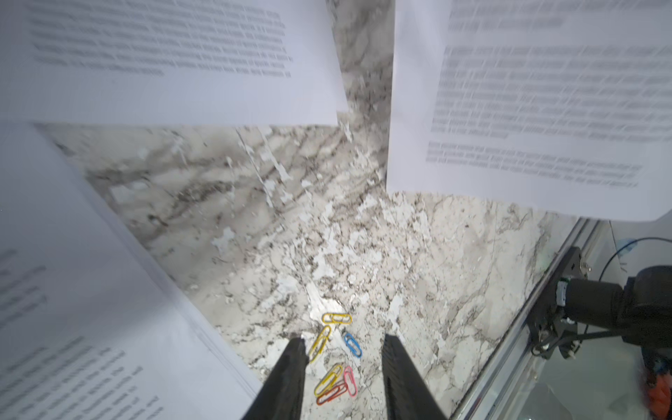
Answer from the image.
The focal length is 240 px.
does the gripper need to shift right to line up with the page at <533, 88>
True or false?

true

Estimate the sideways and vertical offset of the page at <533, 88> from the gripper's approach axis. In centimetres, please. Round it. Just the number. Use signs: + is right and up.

[12, 9]

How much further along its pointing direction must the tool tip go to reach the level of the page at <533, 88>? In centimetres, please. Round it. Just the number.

10

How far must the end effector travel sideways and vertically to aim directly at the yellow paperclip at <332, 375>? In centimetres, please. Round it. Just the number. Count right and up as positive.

[-1, -11]

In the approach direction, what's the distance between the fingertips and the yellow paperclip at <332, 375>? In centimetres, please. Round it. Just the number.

5

